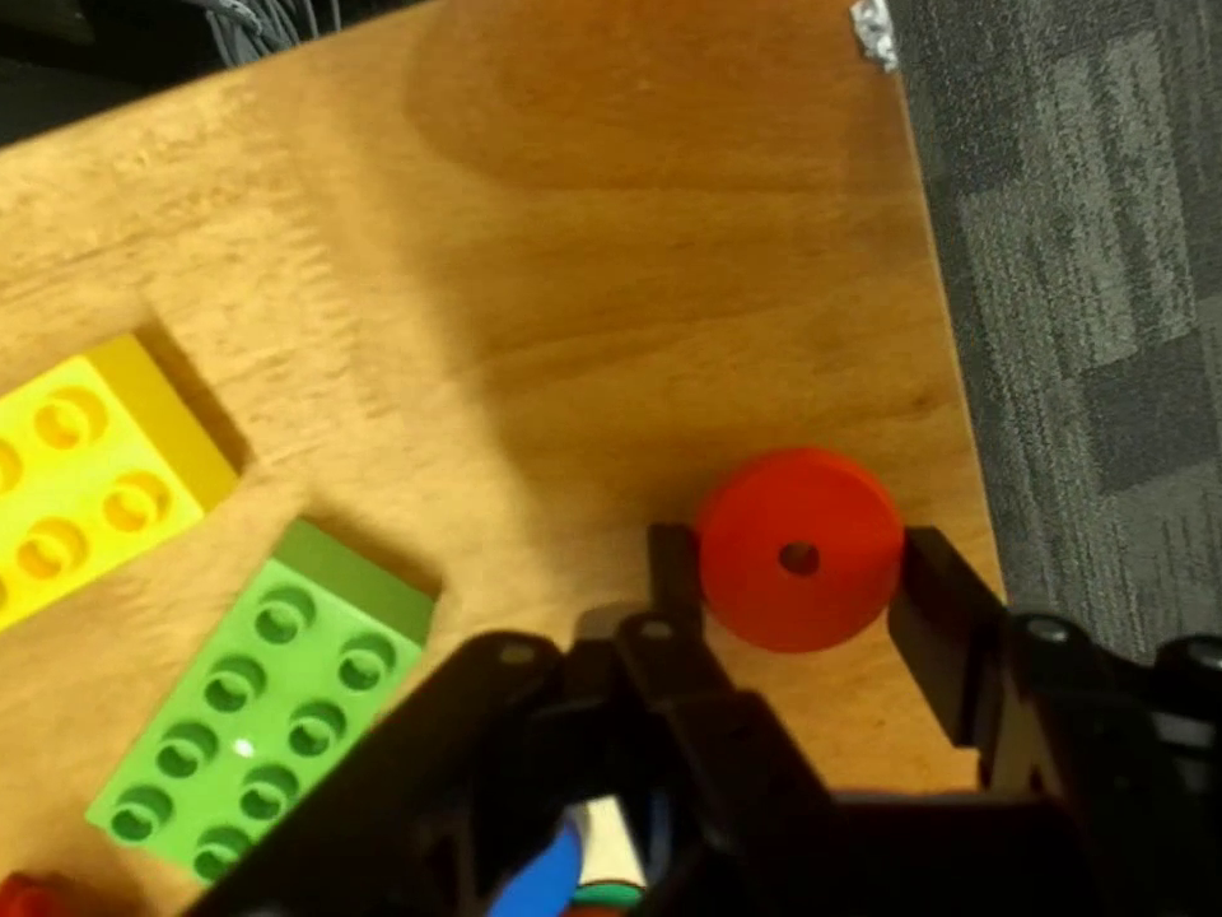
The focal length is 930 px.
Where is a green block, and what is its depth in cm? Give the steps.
Location: (255, 713)
Edge pixels: (161, 860), (375, 565)
Apparent size = √((375 − 161)² + (860 − 565)²) = 364 px
Real size ≈ 6.6 cm
Distance = focal length × real size ÷ apparent size = 930 × 6.6 ÷ 364 = 16.9 cm
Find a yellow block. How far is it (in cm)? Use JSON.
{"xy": [14, 510], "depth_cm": 14.8}
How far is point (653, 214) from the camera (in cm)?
16.0
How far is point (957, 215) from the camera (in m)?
1.052
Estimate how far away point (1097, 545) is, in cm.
119.8
